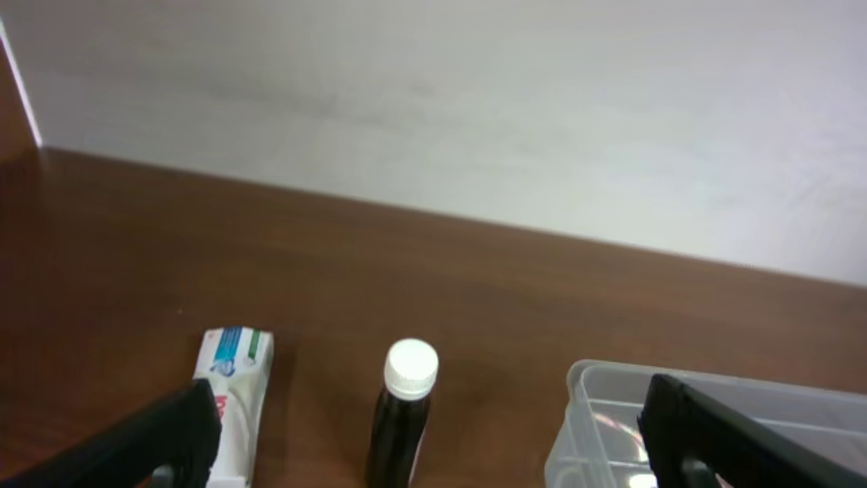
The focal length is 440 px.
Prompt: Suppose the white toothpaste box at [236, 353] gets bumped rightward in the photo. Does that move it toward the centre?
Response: yes

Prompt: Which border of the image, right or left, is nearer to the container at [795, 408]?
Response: right

